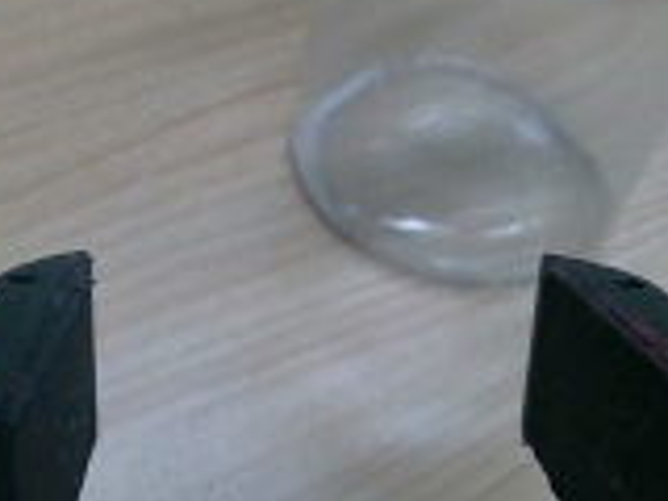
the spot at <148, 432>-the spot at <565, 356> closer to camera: the spot at <565, 356>
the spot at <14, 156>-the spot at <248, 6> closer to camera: the spot at <14, 156>
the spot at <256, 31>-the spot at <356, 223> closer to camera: the spot at <356, 223>
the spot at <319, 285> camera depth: 20 centimetres
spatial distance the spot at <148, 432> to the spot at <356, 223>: 7 centimetres
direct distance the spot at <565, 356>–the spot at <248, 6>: 19 centimetres
